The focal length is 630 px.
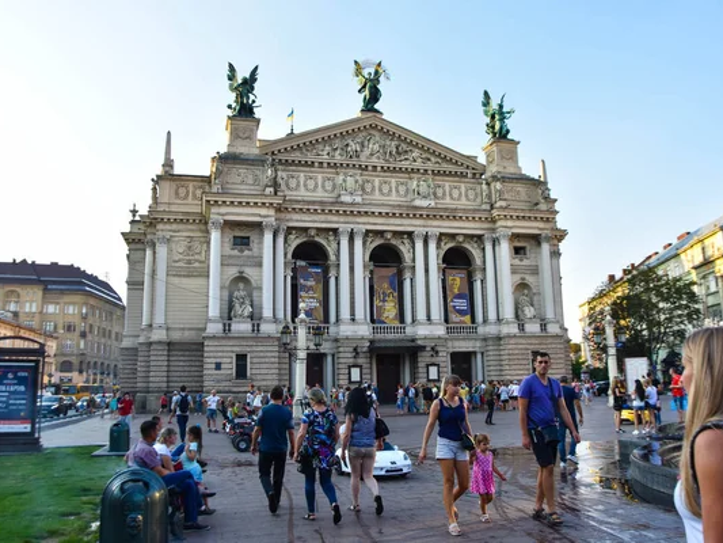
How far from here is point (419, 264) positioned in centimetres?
4543

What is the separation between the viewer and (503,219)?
46.8m

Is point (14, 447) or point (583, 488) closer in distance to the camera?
point (583, 488)

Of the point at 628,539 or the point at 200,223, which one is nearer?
the point at 628,539

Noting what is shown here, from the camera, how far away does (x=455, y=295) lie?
46779 mm

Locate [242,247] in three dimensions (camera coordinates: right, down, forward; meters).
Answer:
(-8.11, -1.62, 42.89)

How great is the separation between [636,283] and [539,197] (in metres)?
18.5

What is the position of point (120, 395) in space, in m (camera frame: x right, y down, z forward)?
(-15.79, 8.11, 41.34)

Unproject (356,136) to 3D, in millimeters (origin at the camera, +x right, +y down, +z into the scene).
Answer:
(-401, -9949, 46411)

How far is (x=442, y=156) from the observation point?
4766cm

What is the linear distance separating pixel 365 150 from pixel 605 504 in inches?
1528

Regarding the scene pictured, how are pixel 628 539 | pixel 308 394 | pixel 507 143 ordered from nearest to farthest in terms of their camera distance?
pixel 628 539, pixel 308 394, pixel 507 143

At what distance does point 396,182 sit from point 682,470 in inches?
1750

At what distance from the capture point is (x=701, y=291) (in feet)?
227

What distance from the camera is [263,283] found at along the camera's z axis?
137 feet

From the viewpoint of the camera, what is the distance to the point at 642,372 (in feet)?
97.4

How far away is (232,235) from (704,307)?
52.9m

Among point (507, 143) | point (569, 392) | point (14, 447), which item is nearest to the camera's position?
point (569, 392)

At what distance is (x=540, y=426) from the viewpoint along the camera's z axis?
8454 millimetres

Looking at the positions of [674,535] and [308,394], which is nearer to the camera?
[674,535]

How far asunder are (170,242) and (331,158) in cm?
1276

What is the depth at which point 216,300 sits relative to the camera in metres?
41.1

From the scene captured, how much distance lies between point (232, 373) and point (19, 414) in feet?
69.1
